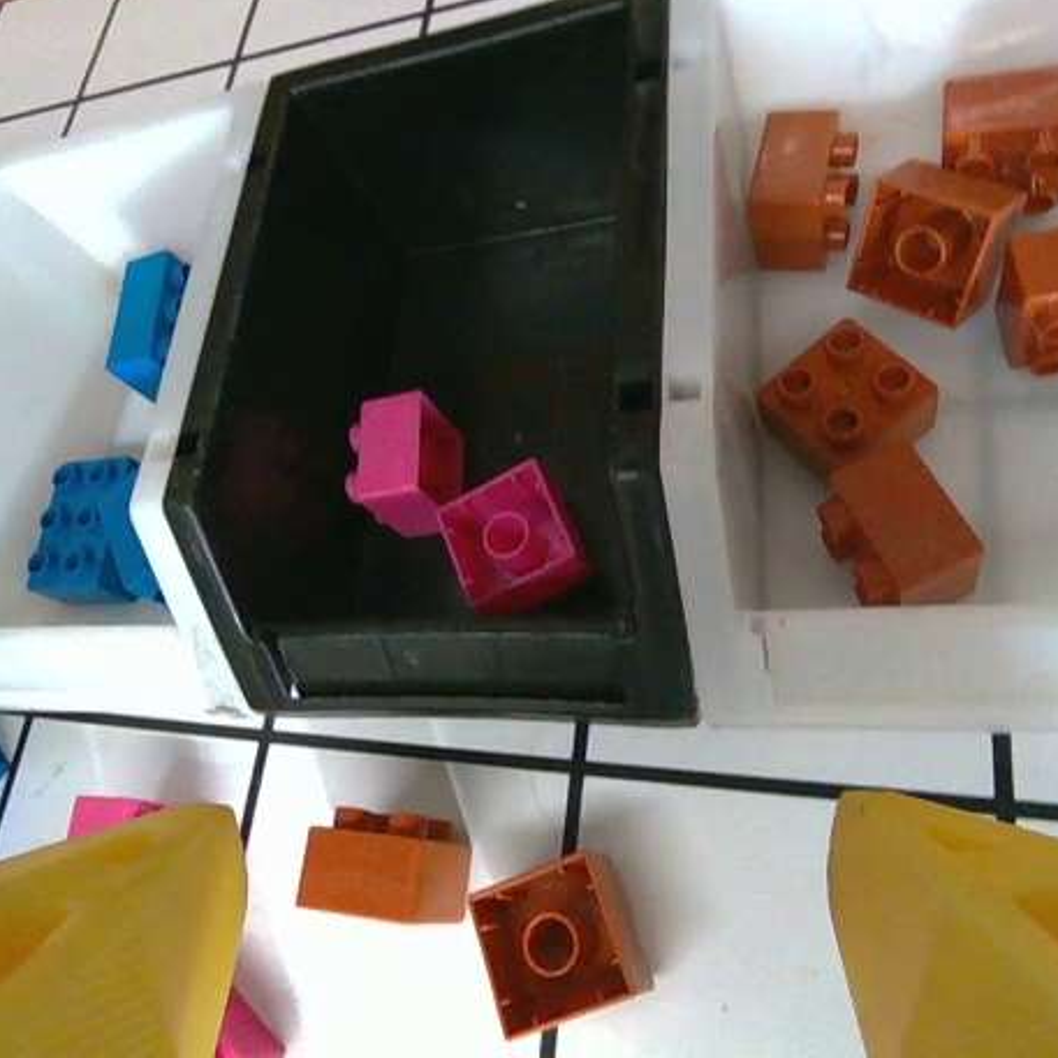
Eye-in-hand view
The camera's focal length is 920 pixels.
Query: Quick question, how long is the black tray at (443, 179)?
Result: I'd say 7.1 inches.
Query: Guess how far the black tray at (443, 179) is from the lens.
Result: Its depth is about 11.4 inches.
